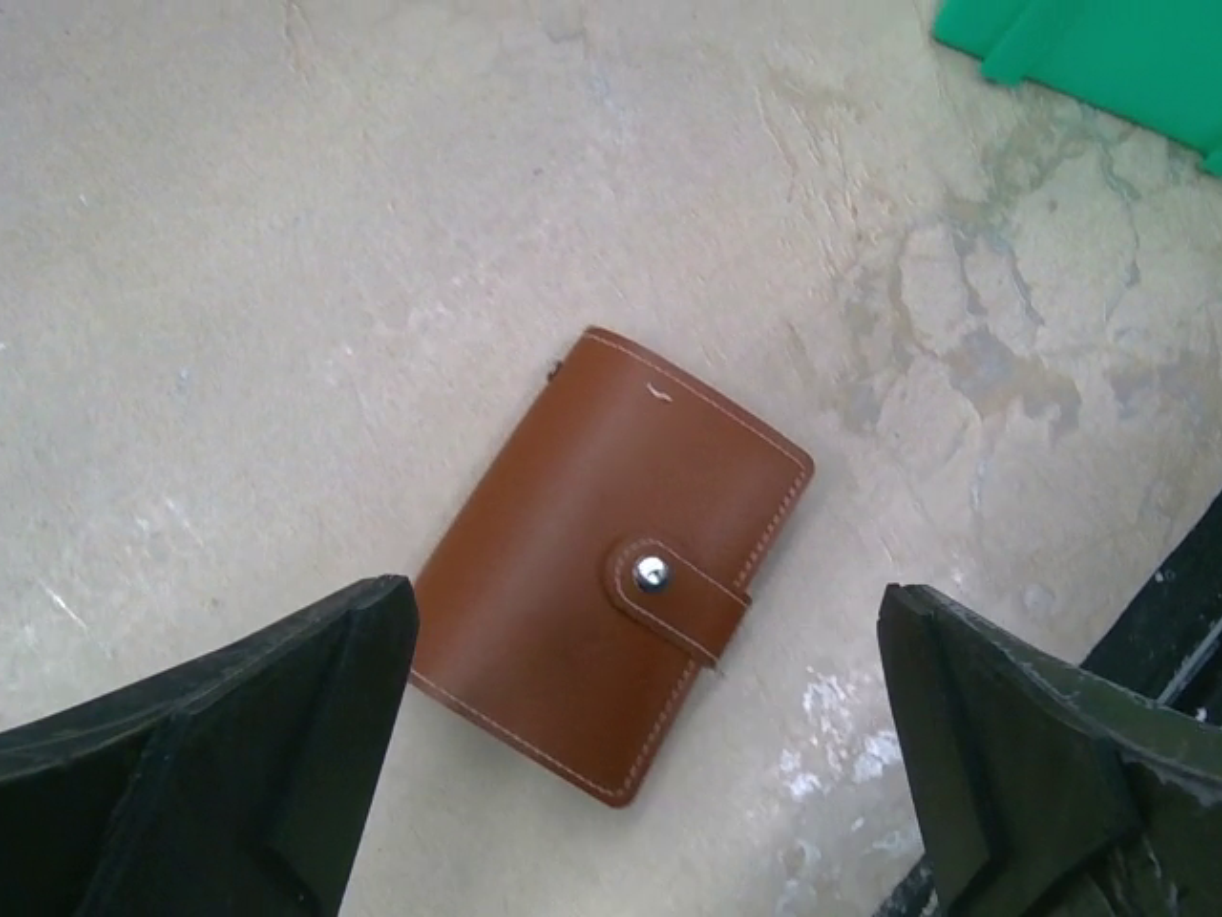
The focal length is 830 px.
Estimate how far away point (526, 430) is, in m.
0.220
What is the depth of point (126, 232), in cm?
22.8
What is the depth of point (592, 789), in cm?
19.7
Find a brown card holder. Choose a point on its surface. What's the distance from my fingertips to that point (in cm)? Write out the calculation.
Where the fingertips would meet: pixel (645, 598), depth ≈ 14.8 cm
Brown card holder: pixel (589, 572), depth ≈ 20.8 cm
Ahead = object depth - fingertip depth = 20.8 - 14.8 = 6.0 cm
Right of the fingertips ≈ -1.7 cm
Down from the fingertips ≈ 0.3 cm
Straight-line distance = √(ahead² + right² + down²) = √(6.0² + (-1.7)² + 0.3²) = 6.2 cm
